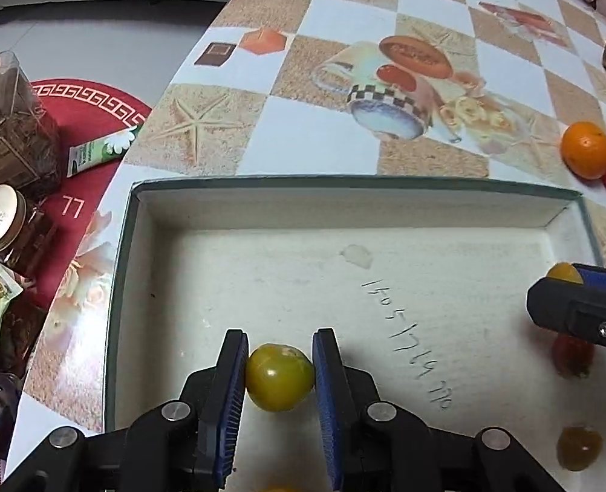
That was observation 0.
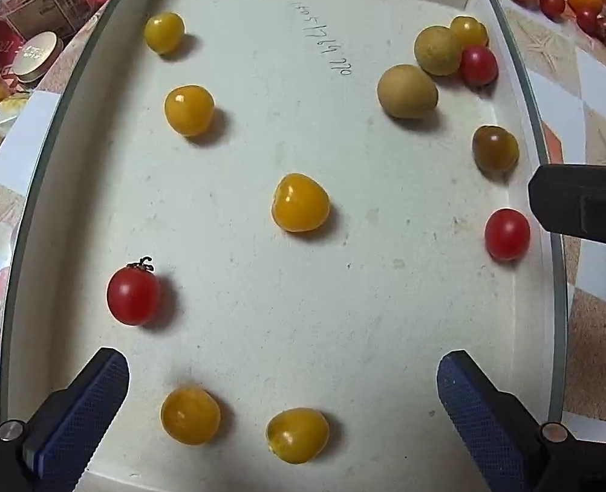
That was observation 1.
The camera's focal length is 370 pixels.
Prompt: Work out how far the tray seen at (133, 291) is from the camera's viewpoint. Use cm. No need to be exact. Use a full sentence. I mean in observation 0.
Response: The tray seen at (133, 291) has a depth from the camera of 12 cm.

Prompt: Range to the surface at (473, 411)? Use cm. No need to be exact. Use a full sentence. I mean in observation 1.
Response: Looking through the camera, the surface at (473, 411) is about 8 cm away.

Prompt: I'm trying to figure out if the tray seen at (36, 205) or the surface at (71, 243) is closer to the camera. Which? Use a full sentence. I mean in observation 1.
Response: Between the tray seen at (36, 205) and the surface at (71, 243), the one that comes first in depth is the tray seen at (36, 205).

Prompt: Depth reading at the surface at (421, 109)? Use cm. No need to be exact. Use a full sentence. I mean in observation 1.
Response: The estimated depth of the surface at (421, 109) from the camera is 15 cm.

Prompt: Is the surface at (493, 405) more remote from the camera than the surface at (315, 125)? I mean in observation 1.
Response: No

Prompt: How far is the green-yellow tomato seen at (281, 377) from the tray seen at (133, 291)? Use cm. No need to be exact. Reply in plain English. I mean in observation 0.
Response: Straight-line distance, the green-yellow tomato seen at (281, 377) to the tray seen at (133, 291): 6 cm.

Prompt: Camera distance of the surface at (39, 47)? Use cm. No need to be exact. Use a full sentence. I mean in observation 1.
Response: The camera sees the surface at (39, 47) at a depth of 33 cm.

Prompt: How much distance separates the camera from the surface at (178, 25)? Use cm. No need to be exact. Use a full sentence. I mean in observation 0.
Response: Along the camera's viewing axis, the surface at (178, 25) is 101 cm out.

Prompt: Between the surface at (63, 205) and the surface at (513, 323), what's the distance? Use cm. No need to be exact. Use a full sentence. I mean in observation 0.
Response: From the surface at (63, 205) to the surface at (513, 323) it is 44 cm.

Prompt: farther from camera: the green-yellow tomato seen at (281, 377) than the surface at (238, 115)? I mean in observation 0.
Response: No

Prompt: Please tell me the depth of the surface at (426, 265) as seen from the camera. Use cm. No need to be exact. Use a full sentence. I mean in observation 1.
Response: The estimated depth of the surface at (426, 265) from the camera is 15 cm.

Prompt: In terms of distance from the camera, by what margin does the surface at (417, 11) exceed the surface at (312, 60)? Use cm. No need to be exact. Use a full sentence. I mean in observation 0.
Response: Depth-wise, the surface at (417, 11) exceeds the surface at (312, 60) by 4 cm.

